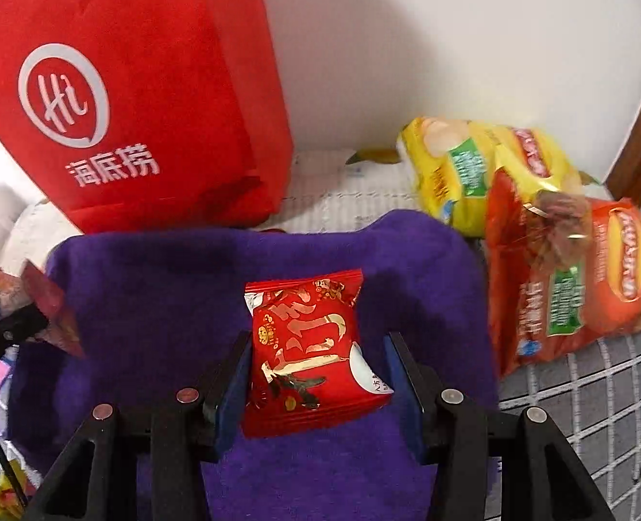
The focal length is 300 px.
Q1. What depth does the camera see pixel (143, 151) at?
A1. 15.3 cm or so.

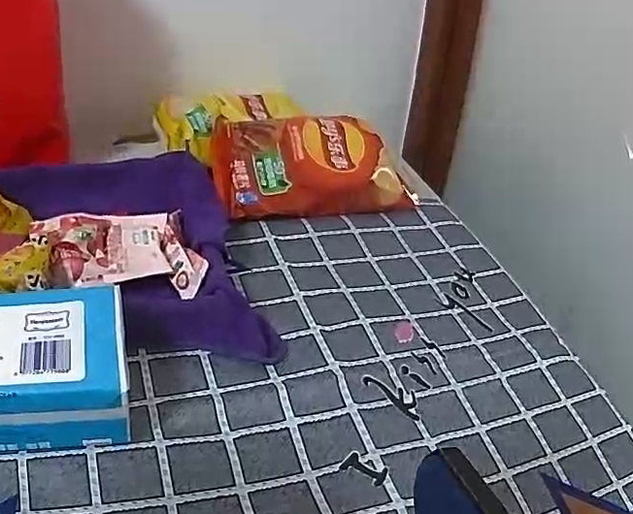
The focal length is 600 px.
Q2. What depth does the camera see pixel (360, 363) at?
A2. 42.6 cm or so.

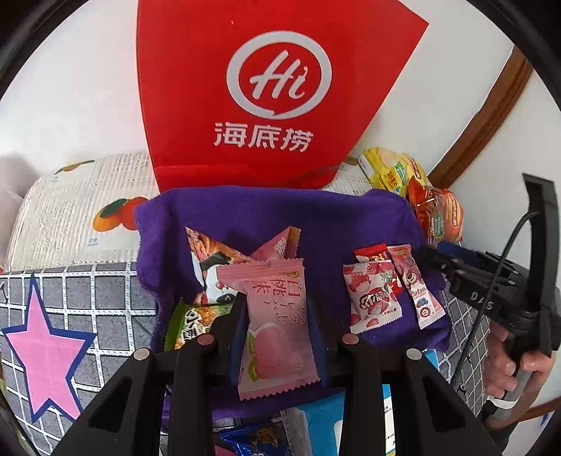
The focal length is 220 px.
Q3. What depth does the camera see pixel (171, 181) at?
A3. 21.1 cm or so.

